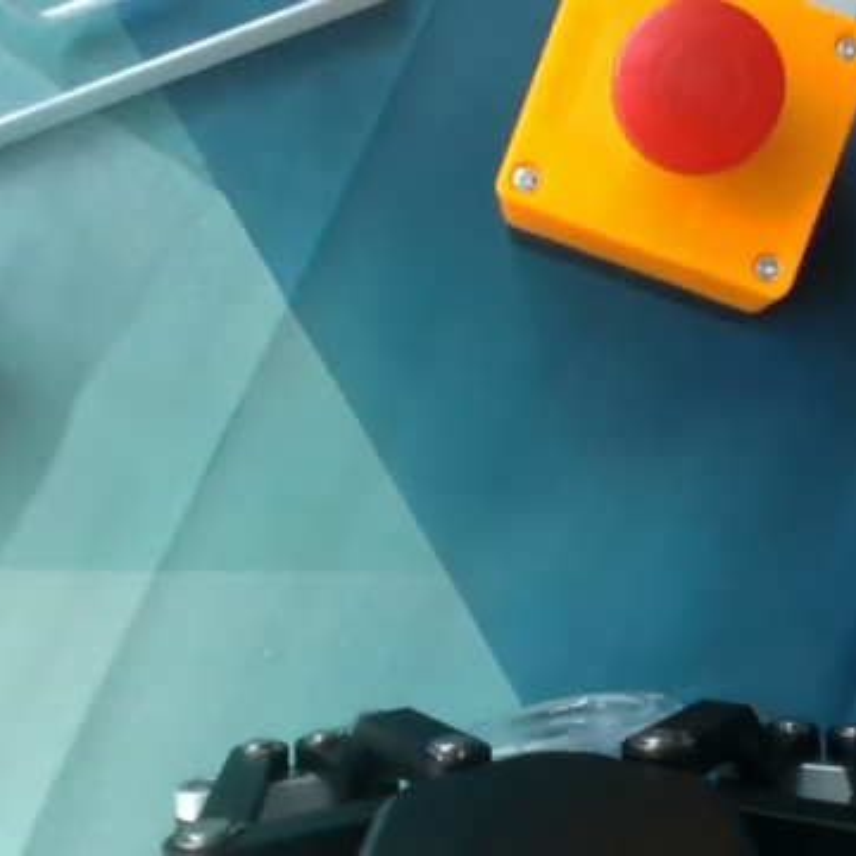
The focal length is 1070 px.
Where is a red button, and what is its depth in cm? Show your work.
Location: (697, 91)
Opposite edges: (614, 87), (783, 87)
Apparent span = 783 - 614 = 169 px
Real span ~ 3.8 cm
Depth = focal length * real span / apparent span = 1070 * 3.8 / 169 = 24.1 cm
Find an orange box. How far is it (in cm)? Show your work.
Location: (707, 234)
Opposite edges: (539, 70), (832, 177)
Apparent span = sqrt((832 - 539)**2 + (177 - 70)**2) = 312 px
Real span ~ 7.7 cm
Depth = focal length * real span / apparent span = 1070 * 7.7 / 312 = 26.4 cm
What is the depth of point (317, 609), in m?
0.33
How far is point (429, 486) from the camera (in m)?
0.33
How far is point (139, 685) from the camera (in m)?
0.32
